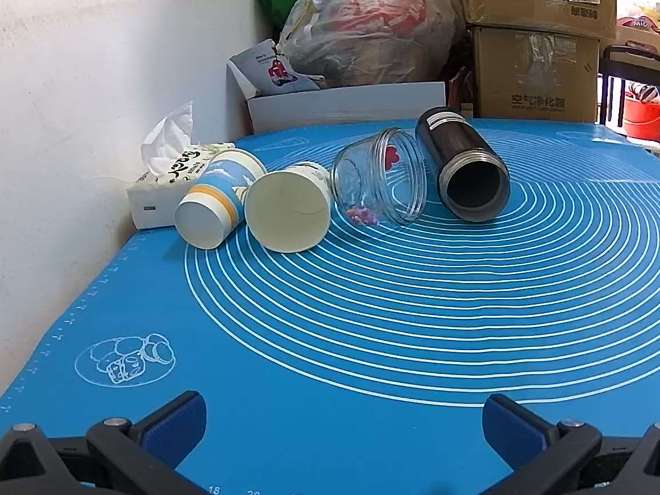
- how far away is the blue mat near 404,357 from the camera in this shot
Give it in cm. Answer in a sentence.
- The blue mat near 404,357 sits 22.8 cm from the camera.
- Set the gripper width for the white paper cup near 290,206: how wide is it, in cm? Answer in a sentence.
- The true width of the white paper cup near 290,206 is 6.9 cm.
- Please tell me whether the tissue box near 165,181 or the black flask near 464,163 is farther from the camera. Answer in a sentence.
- Between the black flask near 464,163 and the tissue box near 165,181, the one that lies farther from the camera is the tissue box.
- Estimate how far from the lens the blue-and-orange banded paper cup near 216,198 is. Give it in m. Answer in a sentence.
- The depth of the blue-and-orange banded paper cup near 216,198 is 0.337 m.
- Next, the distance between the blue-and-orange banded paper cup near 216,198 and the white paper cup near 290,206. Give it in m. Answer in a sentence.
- The real-world distance between the blue-and-orange banded paper cup near 216,198 and the white paper cup near 290,206 is approximately 0.070 m.
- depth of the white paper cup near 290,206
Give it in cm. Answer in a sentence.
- The white paper cup near 290,206 appears at a camera distance of 31.8 cm.
